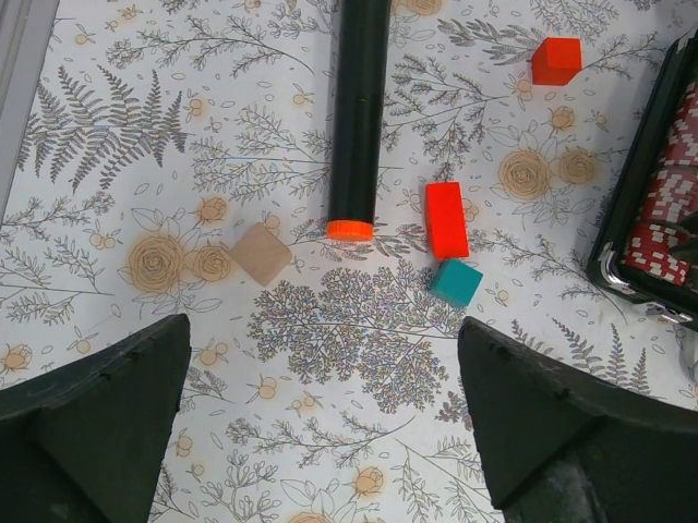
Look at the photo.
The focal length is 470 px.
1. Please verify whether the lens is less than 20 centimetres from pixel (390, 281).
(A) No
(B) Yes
(A)
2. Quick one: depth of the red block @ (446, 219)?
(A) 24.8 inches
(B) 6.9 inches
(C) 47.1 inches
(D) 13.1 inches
(D)
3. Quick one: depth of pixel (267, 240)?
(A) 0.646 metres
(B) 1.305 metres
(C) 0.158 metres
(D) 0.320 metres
(D)
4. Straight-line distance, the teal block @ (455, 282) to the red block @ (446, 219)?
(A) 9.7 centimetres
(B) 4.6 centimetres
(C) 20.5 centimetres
(B)
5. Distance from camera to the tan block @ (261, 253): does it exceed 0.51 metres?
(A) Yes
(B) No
(B)
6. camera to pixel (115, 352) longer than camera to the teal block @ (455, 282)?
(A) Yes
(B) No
(B)
